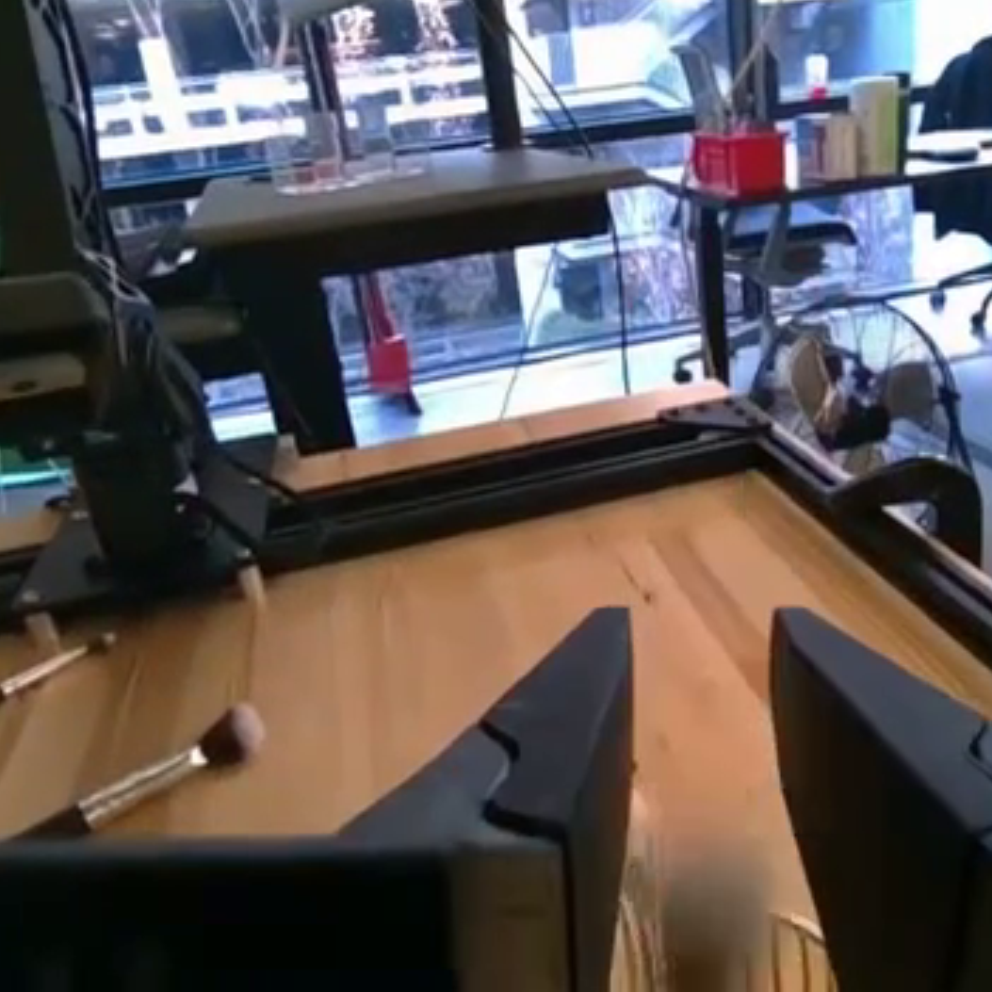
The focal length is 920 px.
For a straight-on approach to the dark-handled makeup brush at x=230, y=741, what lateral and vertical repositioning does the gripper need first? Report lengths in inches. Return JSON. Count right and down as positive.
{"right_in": -6.9, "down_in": 6.9}
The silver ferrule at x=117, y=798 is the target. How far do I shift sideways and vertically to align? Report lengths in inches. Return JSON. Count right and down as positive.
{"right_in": -8.3, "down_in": 7.3}
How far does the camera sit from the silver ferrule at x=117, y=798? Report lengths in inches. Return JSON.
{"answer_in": 14.0}
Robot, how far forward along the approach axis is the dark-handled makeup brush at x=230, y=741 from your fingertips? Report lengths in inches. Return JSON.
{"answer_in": 8.6}
